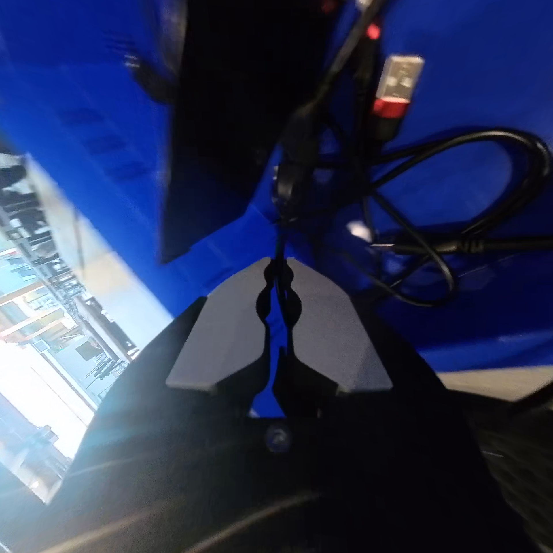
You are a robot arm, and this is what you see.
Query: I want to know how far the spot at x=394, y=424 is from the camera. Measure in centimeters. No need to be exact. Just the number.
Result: 6
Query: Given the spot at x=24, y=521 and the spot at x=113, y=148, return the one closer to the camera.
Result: spot at x=113, y=148
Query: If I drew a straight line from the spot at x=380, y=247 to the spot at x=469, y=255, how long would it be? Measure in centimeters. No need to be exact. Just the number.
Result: 4
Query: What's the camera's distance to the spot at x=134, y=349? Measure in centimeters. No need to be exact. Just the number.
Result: 233
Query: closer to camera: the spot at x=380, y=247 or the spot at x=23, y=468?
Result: spot at x=380, y=247
